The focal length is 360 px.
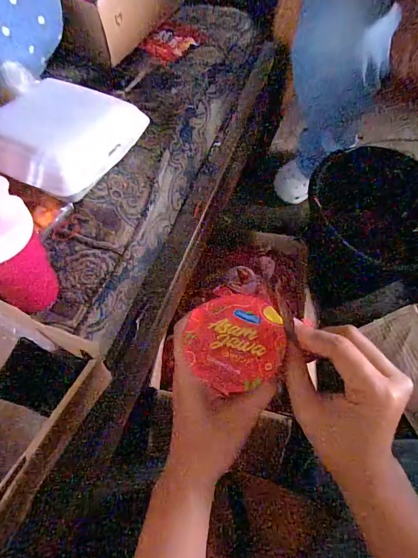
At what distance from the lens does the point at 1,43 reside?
1.551 ft

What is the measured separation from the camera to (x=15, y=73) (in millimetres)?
478

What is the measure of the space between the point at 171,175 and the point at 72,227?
15.8 cm

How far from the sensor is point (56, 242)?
46.5cm

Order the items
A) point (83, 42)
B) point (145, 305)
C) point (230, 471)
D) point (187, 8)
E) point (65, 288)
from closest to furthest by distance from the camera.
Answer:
point (230, 471), point (65, 288), point (145, 305), point (83, 42), point (187, 8)

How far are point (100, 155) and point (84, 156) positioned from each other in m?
0.020

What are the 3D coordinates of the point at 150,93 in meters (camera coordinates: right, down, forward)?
(-0.092, -0.291, 0.572)

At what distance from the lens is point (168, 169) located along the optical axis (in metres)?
0.525

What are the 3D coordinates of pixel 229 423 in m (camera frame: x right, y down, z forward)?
(0.014, 0.101, 0.255)

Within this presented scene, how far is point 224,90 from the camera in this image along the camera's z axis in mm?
618

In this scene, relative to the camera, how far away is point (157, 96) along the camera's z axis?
0.572m

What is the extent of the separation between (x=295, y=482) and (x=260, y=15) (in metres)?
0.774

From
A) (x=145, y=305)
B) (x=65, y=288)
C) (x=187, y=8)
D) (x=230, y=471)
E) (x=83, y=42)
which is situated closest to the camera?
(x=230, y=471)

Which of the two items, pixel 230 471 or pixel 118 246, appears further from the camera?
pixel 118 246

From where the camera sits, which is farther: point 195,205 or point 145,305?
point 195,205

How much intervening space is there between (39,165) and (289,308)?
482 millimetres

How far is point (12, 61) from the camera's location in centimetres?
48.8

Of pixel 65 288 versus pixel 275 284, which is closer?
pixel 65 288

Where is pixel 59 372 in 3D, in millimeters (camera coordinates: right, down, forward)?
(-150, 94, 366)

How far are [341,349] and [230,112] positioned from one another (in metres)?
0.530

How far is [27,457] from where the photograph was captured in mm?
278

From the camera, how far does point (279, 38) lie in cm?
77.8

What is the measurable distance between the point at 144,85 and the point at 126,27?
0.104 m
